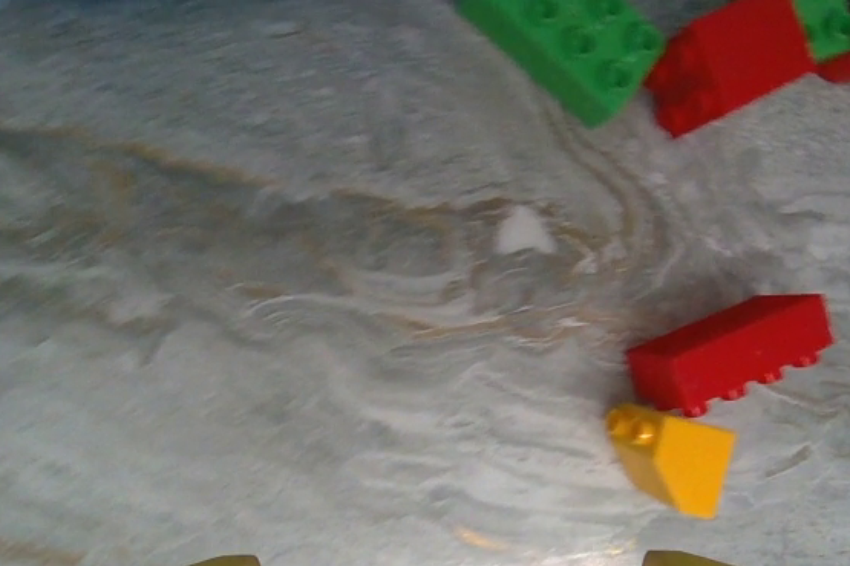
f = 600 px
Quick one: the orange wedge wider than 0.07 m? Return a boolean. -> false
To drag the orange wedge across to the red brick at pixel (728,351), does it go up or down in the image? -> up
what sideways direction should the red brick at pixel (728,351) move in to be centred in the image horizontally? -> left
